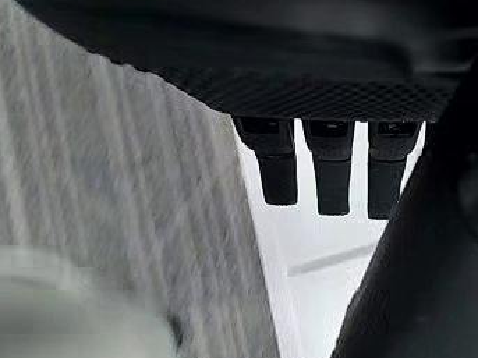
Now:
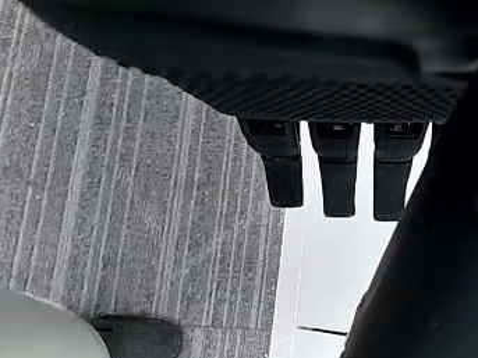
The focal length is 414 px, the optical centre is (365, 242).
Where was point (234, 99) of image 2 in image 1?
on the gripper
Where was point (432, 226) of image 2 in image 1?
on the gripper
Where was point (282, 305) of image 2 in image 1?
[268, 260]
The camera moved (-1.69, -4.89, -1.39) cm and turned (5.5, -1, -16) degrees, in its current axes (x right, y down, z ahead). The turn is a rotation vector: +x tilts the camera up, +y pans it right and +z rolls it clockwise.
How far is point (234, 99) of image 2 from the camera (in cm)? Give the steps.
Match in image 1: it moves with the camera, so can't triangulate
Estimated depth ≈ 7.9 cm
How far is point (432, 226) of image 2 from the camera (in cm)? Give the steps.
Match in image 1: it moves with the camera, so can't triangulate
Estimated depth ≈ 5.0 cm
